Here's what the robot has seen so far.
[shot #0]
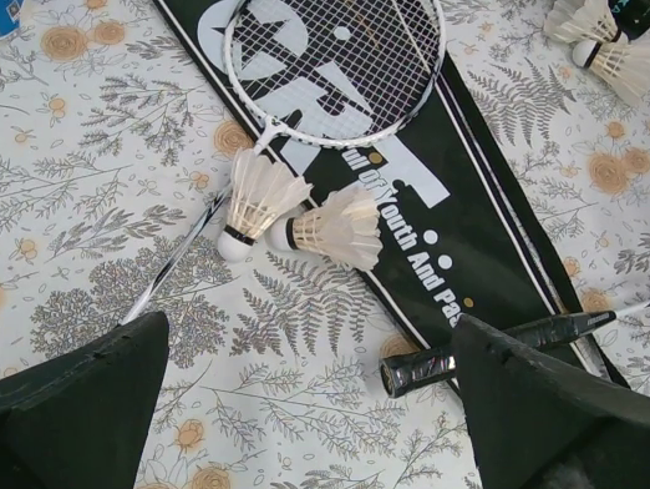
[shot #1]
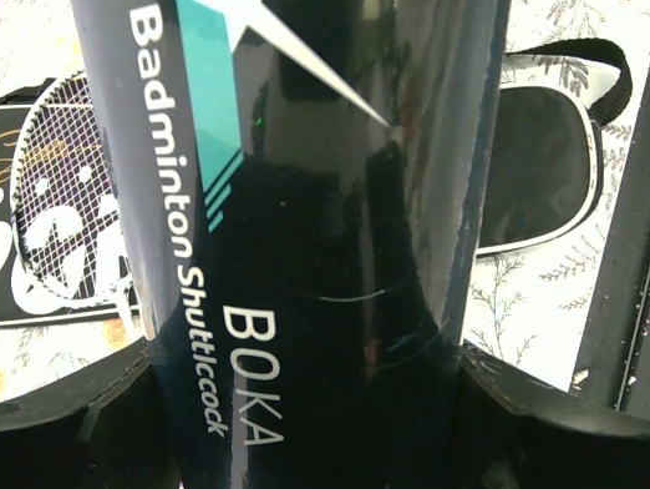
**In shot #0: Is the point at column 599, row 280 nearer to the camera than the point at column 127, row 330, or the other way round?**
the point at column 127, row 330

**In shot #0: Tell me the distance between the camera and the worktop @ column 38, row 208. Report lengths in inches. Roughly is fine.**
15 inches

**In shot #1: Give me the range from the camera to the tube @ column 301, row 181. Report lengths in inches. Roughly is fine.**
2 inches

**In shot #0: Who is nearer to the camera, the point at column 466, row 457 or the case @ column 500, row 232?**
the point at column 466, row 457

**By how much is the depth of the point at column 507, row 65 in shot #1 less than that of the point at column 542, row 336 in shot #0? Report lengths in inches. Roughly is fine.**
2 inches

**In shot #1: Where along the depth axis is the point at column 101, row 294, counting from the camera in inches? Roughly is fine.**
16 inches

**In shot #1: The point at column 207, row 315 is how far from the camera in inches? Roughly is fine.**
3 inches

